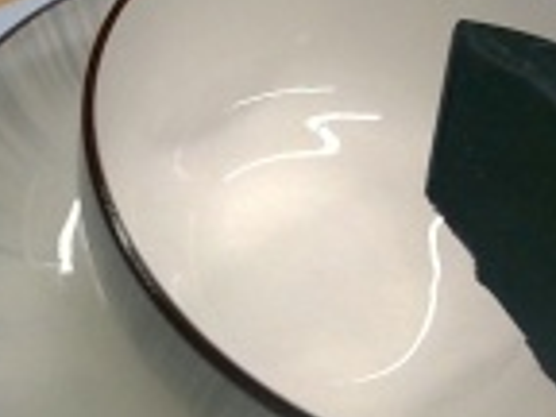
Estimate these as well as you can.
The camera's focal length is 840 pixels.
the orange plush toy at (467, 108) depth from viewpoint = Not in view.
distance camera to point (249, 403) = 120 mm.
